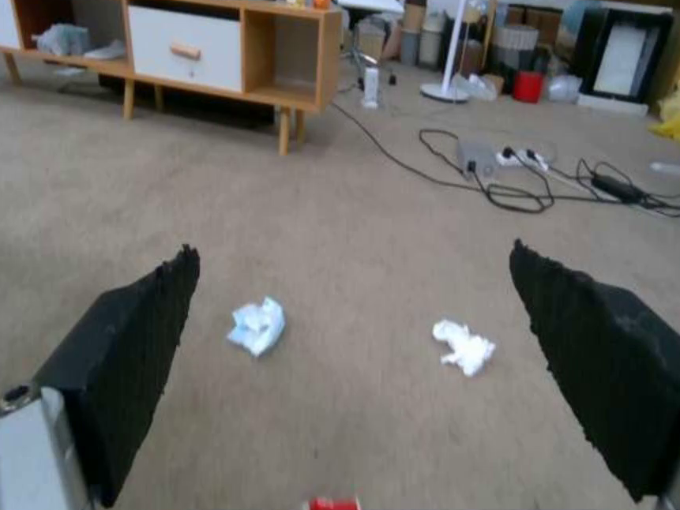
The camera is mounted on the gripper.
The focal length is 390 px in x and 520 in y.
Find how much deeper the spot at (495, 83) is than the spot at (208, 335) in this image. Reply in plain English. -> Looks like 6.9 ft.
The spot at (434, 200) closer than 10 ft to the lens? -> yes
Which is nearer in depth, the spot at (240, 1) or the spot at (342, 104)? Reply in plain English. -> The spot at (240, 1) is the nearer one.
Estimate how far from the lens the spot at (40, 137) is. Reply in plain English. -> Estimated at 4.3 ft.
From the camera, how far is the spot at (470, 188)? Reply in plain English. -> About 4.6 ft.
